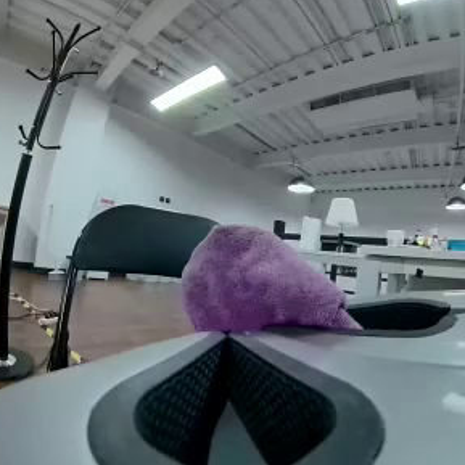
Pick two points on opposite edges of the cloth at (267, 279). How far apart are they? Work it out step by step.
Physical span ≈ 8.4 cm
Opposite edges: (182, 279), (329, 279)
Span in the image = 329 - 182 = 147 px
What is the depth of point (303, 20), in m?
2.034
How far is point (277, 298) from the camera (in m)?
0.116
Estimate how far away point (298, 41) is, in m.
2.331
